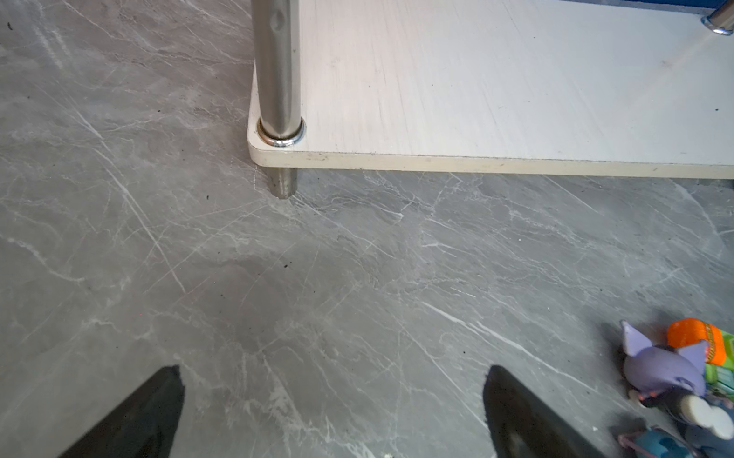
Give me the depth of pixel 582,34.

approximately 12.2 inches

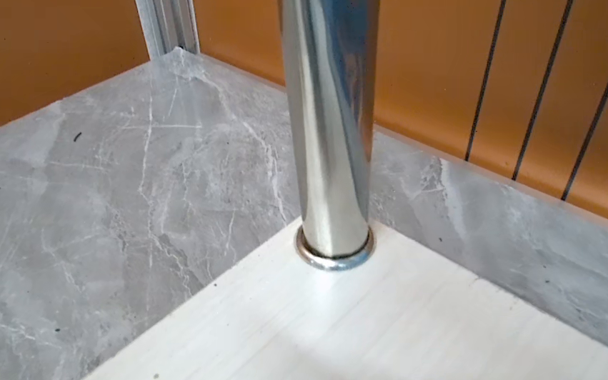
Give me the depth of pixel 244,36.

approximately 19.6 inches

